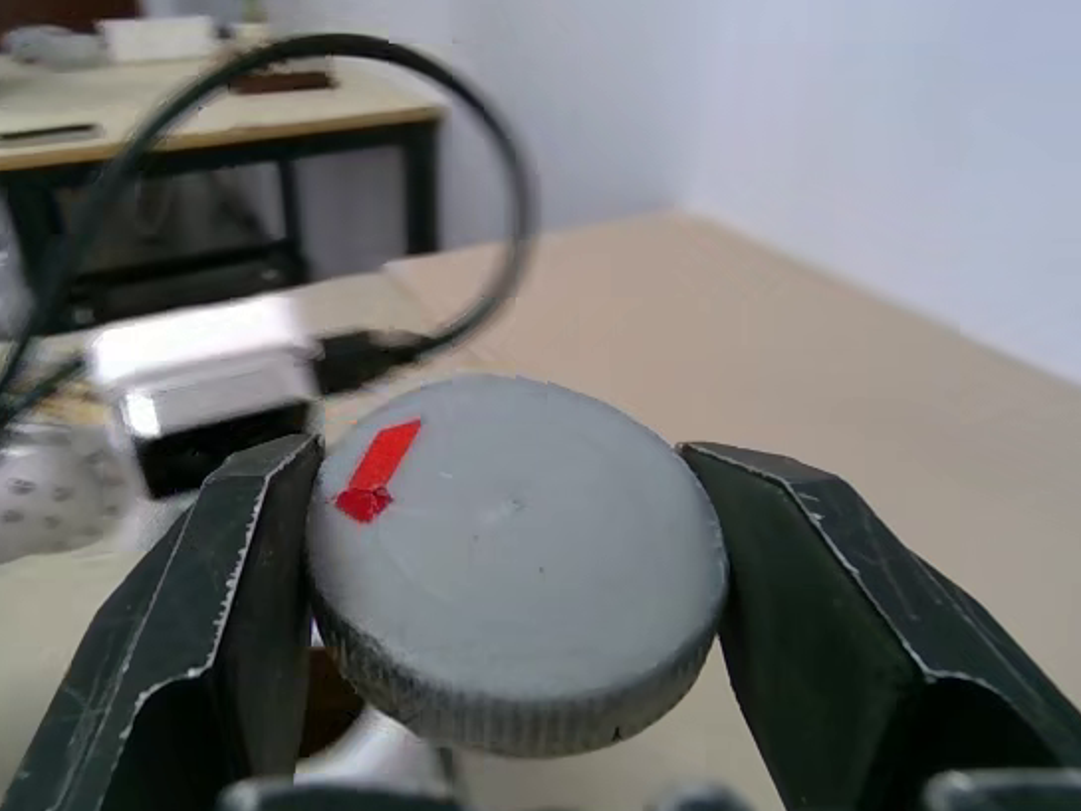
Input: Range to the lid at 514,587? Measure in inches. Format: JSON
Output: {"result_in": 3.1}
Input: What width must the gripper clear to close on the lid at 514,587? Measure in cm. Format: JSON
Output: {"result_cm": 4.4}
